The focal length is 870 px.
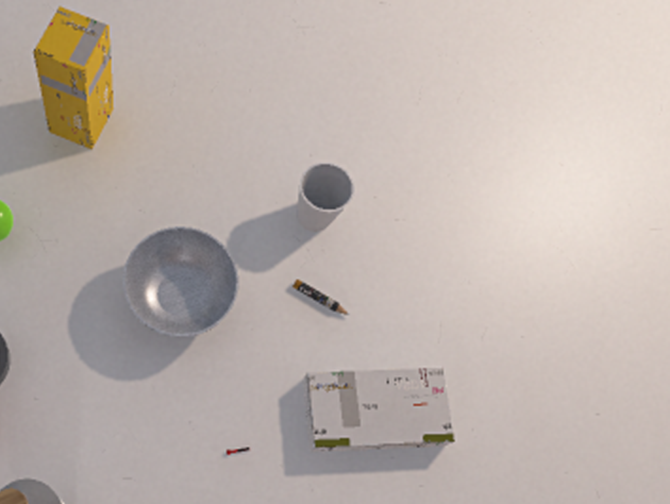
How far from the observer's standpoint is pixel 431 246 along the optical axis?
128.7 centimetres

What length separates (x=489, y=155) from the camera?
136.3cm

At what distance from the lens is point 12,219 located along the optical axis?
1133 mm

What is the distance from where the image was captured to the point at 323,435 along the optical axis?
111.3cm

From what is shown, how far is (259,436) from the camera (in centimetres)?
113.2

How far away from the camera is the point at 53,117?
1185 mm

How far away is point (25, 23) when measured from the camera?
1.289 meters

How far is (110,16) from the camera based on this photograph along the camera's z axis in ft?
4.342
